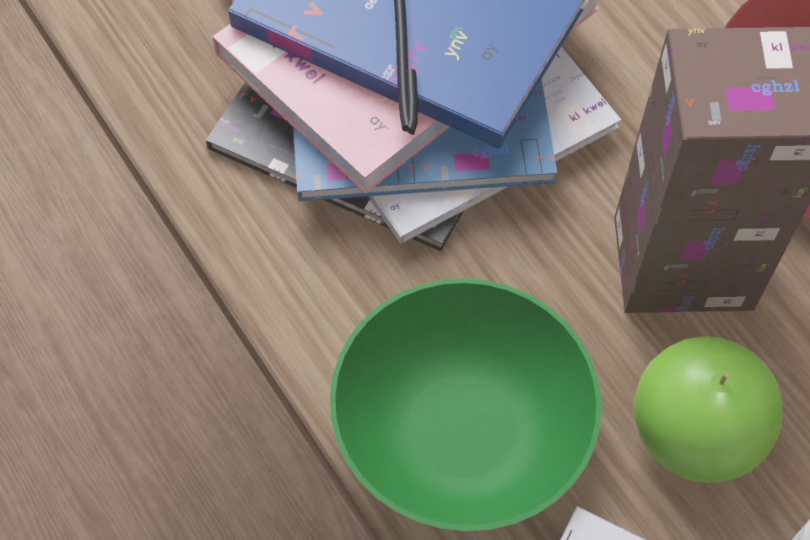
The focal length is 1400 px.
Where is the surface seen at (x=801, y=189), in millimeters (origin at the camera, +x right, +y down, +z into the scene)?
(199, -40, 703)

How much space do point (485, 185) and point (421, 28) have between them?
0.332 ft

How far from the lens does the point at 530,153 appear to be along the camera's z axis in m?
0.839

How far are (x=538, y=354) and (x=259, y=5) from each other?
0.881 feet

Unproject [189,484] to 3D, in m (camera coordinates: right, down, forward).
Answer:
(-0.270, 0.269, 1.755)

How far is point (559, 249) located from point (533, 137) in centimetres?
6.9

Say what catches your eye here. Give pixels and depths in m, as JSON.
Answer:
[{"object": "bowl", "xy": [466, 404], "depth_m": 0.792}]

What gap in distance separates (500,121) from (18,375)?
3.868 feet

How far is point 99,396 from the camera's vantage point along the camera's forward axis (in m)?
1.809

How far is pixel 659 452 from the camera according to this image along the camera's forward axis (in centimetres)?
74.3

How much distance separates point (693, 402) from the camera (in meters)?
0.724

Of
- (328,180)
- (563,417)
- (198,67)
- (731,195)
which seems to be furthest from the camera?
(198,67)

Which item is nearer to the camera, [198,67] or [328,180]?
[328,180]

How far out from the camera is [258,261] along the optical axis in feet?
2.750

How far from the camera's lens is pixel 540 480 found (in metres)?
0.757

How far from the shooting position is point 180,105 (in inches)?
35.04

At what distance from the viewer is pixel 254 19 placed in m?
0.839

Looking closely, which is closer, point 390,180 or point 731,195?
point 731,195
